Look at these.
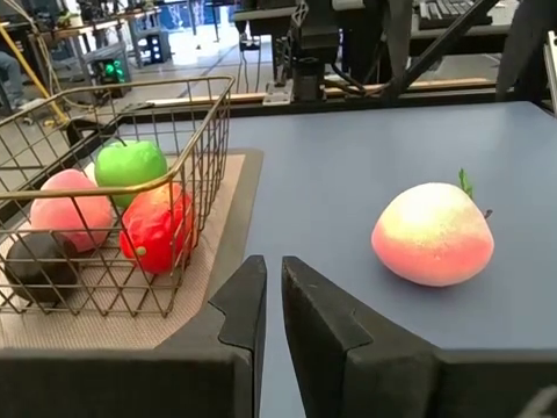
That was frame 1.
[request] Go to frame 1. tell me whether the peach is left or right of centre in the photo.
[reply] Right
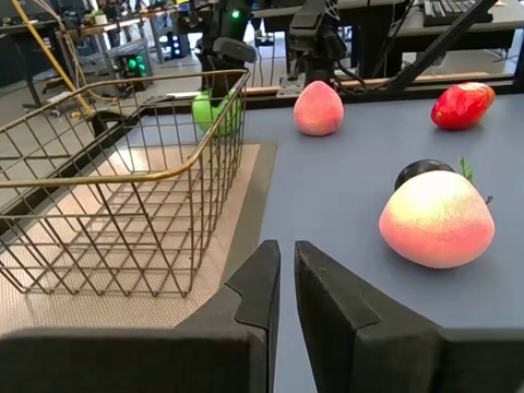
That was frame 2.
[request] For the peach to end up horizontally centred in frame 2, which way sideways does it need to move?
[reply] Left
